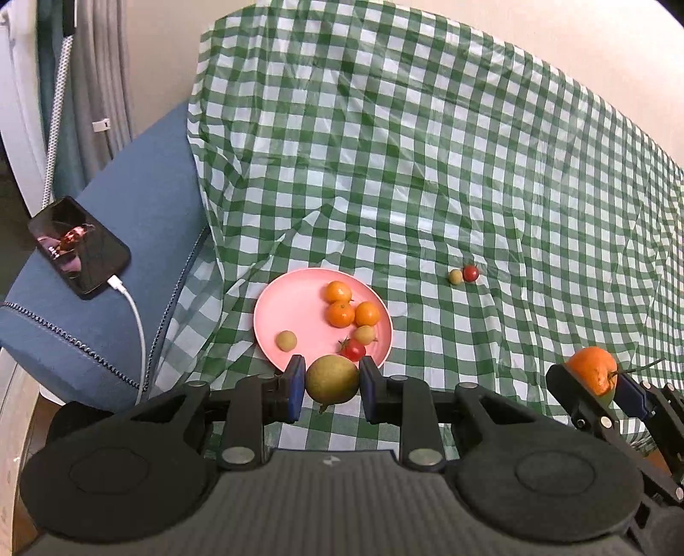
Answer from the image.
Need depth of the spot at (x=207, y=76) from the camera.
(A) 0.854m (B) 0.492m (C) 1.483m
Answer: (B) 0.492m
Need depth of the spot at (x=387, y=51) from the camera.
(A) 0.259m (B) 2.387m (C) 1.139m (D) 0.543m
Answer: (D) 0.543m
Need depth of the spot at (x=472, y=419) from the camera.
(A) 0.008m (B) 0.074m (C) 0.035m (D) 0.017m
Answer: (B) 0.074m
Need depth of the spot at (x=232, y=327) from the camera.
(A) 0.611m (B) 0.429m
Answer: (B) 0.429m
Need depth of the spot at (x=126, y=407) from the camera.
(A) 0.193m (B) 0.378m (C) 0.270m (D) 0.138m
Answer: (C) 0.270m
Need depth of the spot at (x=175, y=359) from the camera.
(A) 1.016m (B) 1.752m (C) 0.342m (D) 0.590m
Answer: (C) 0.342m
